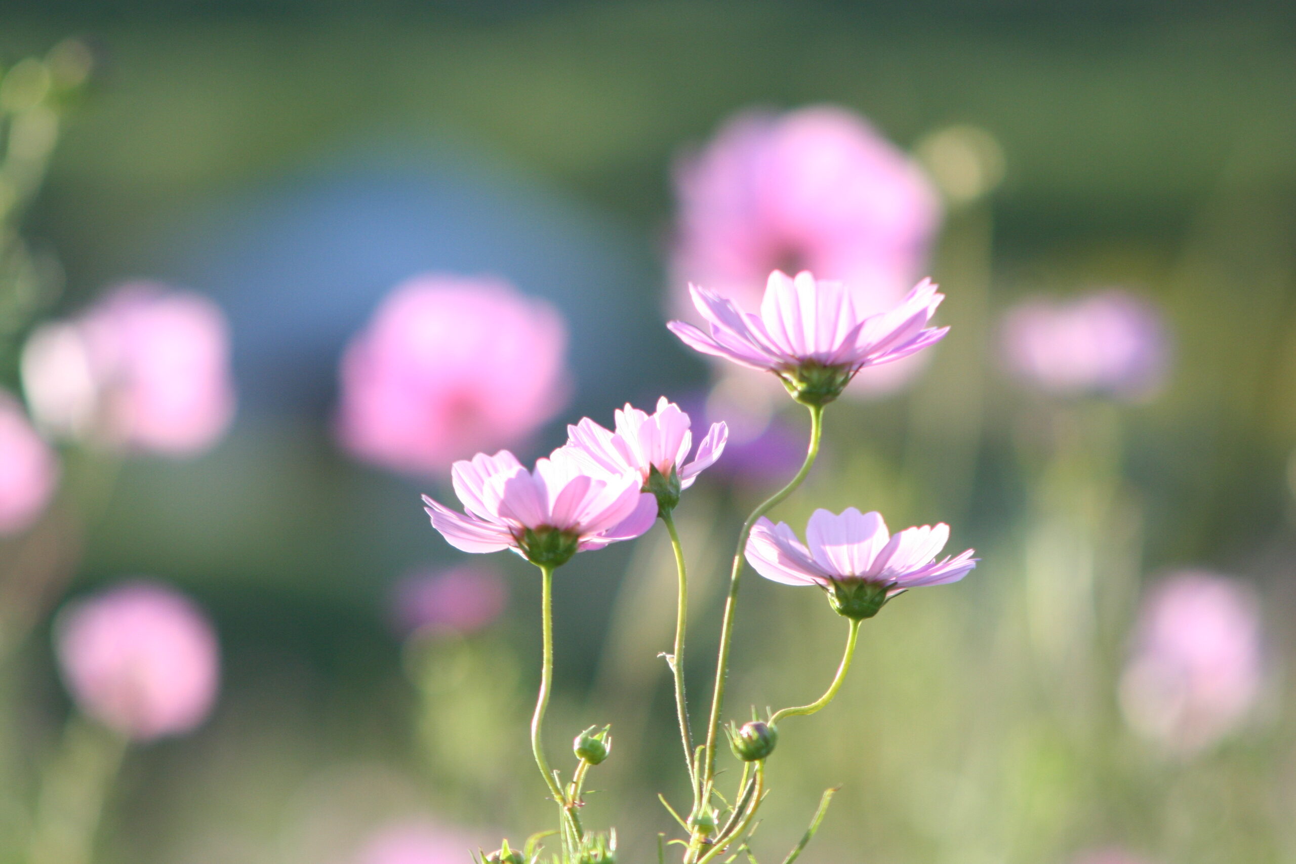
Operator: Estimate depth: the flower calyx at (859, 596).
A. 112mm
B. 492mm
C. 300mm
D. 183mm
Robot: B
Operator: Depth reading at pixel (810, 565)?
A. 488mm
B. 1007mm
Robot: A
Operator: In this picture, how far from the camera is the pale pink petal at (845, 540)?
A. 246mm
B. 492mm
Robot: B
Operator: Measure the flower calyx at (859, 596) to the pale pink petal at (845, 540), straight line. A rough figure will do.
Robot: 14mm.
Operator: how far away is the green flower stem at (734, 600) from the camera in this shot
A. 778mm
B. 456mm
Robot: B
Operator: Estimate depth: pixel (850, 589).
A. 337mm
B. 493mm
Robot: B
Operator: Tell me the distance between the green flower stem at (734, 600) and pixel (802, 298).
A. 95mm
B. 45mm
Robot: A
